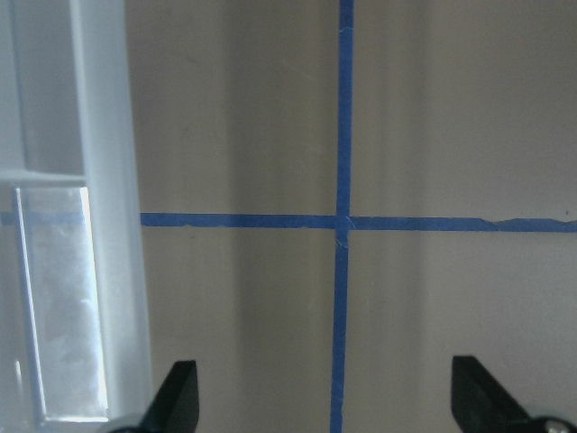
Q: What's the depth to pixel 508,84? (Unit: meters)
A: About 0.290m.
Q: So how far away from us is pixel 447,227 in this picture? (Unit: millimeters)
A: About 307mm.
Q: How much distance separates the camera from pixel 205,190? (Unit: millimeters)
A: About 305mm.
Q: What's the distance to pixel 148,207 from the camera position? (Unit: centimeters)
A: About 30.7cm.
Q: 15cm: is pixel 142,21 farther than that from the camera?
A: Yep.
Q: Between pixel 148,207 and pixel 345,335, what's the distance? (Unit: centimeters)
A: About 17.7cm.
